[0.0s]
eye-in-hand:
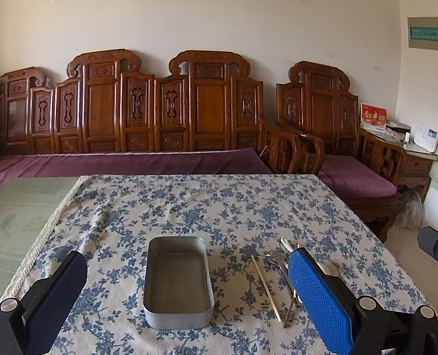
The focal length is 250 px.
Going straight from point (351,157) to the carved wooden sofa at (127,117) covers 1.599 m.
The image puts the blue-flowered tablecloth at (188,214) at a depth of 0.722 m.
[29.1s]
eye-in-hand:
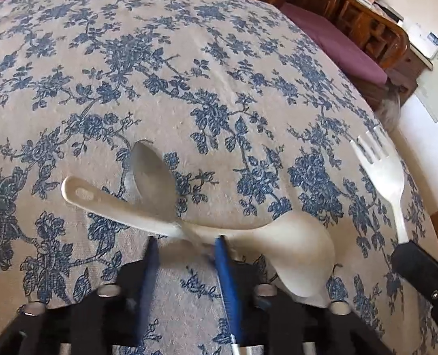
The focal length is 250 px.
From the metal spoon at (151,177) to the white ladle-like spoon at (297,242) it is 0.094 m.
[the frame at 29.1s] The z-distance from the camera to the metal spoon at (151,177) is 0.146 m.
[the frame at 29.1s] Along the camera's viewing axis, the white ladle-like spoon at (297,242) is 0.134 m out.
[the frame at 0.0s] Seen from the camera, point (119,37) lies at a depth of 1.356 m.
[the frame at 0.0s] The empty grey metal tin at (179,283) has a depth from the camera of 0.480 m.
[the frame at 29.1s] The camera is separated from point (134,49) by 0.215 m.
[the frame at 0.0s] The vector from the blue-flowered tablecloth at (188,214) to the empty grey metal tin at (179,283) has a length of 0.267 m.
